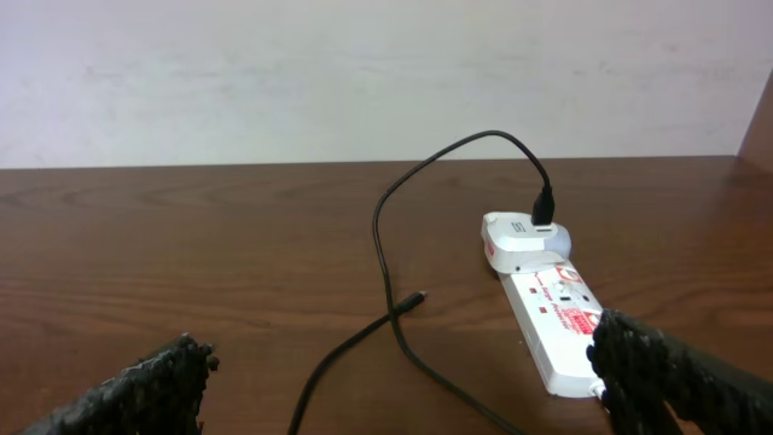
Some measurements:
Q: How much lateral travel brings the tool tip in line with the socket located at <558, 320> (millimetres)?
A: 129 millimetres to the right.
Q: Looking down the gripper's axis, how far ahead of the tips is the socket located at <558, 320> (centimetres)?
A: 15.9 centimetres.
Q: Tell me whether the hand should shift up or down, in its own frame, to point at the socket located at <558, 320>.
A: Down.
